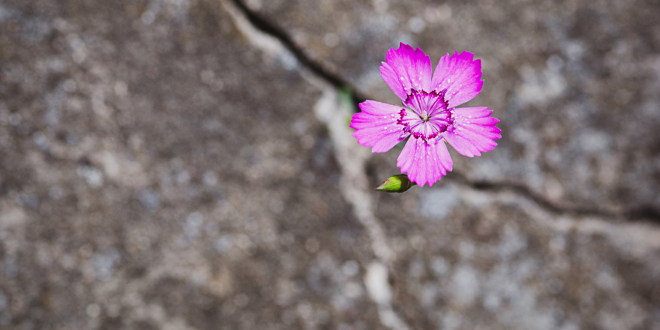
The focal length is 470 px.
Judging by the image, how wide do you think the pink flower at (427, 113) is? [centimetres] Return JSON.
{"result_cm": 1.9}
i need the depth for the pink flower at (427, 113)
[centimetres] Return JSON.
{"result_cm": 6.6}
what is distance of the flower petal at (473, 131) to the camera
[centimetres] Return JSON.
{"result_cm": 6.5}
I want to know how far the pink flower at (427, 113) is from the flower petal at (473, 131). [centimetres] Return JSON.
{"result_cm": 0.7}
